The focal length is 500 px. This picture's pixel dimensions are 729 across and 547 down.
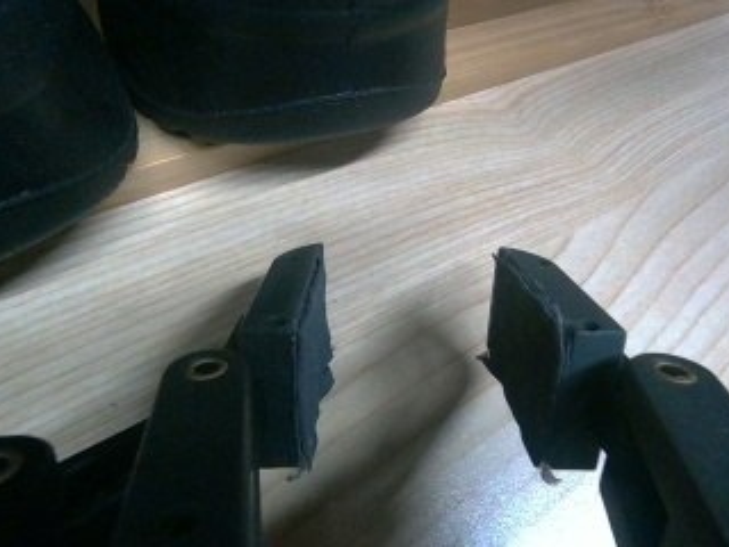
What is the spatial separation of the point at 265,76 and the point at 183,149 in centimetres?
3.4

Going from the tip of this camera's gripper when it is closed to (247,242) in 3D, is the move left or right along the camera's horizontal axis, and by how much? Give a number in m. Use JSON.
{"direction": "left", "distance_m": 0.038}

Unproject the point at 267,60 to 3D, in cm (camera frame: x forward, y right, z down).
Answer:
(9.5, -1.9, -4.1)

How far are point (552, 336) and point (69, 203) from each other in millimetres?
83

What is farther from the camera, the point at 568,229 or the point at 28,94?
the point at 568,229

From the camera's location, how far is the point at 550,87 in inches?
6.84

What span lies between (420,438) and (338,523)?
0.91 inches

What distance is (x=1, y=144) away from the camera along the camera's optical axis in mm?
74

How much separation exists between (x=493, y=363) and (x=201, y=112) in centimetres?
8.2

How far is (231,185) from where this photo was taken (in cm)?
12.6

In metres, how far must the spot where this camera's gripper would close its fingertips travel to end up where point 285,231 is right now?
0.035

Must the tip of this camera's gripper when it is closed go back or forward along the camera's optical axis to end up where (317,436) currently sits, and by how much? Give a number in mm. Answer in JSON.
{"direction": "back", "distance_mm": 18}

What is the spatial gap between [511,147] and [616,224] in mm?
39

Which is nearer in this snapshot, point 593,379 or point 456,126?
point 593,379

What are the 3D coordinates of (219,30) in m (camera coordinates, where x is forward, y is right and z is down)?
(0.091, -0.027, -0.045)

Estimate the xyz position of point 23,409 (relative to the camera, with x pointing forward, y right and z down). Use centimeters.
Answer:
(9.1, -6.3, 2.5)

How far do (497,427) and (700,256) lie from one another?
0.294ft

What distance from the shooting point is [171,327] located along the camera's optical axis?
0.341ft

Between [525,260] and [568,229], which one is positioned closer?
[525,260]

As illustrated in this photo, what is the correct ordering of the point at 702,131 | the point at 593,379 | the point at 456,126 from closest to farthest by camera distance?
1. the point at 593,379
2. the point at 456,126
3. the point at 702,131

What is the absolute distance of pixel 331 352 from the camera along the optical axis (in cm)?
10.6

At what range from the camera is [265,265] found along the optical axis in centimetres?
11.6

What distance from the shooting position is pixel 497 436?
0.106 m

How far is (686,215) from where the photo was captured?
0.505 ft

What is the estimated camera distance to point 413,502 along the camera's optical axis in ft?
0.313

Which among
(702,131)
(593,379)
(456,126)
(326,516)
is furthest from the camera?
(702,131)

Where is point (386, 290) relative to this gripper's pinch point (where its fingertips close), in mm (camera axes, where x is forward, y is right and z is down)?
(5, -4, -4)
